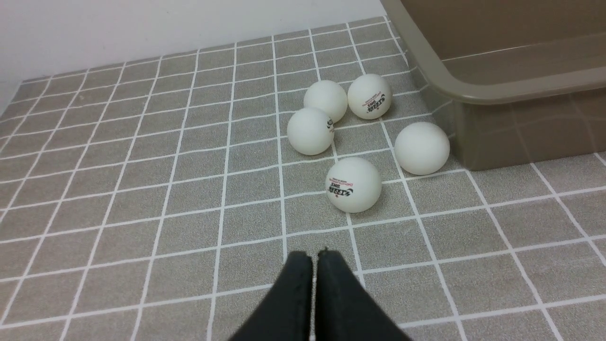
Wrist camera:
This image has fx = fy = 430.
Edge to edge, the table tennis balls spans 41 mm.
Seen from the camera, the table tennis balls lies at a depth of 296 mm.
